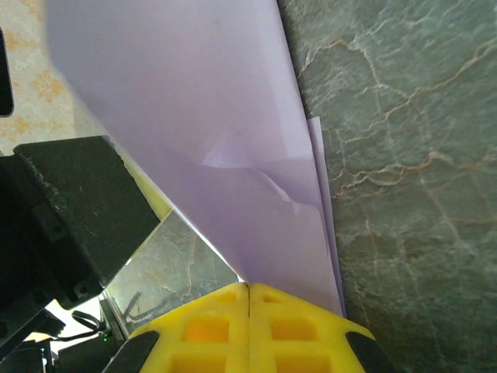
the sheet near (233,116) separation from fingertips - 2.4 inches
